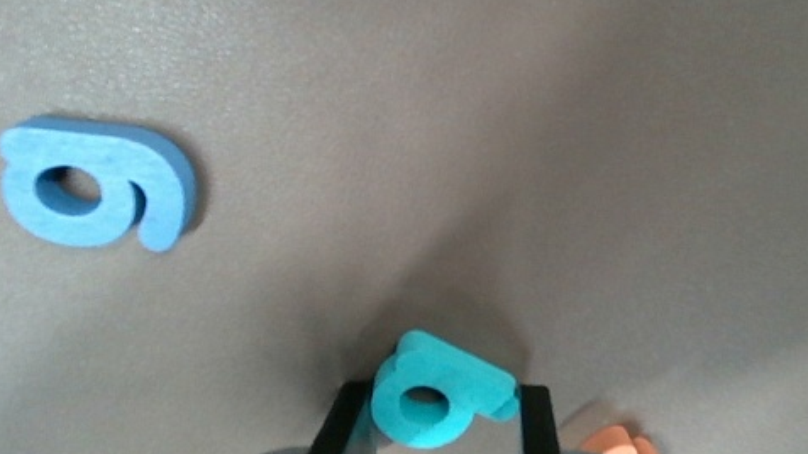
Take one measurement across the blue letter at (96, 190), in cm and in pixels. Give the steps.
Actual size ≈ 2.5 cm
Edge pixels: (92, 246), (101, 123)
Size in the image = sqrt((101 - 92)^2 + (246 - 123)^2) = 123 px
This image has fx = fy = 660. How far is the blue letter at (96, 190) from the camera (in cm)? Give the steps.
Distance from the camera = focal length * actual size / size in the image = 660 * 2.5 / 123 = 13.4 cm
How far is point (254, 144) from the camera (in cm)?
13.4
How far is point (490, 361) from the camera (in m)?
0.157
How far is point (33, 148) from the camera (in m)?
0.121
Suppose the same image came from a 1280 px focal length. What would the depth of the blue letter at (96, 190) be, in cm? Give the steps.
Distance from the camera = focal length * actual size / size in the image = 1280 * 2.5 / 123 = 26.0 cm
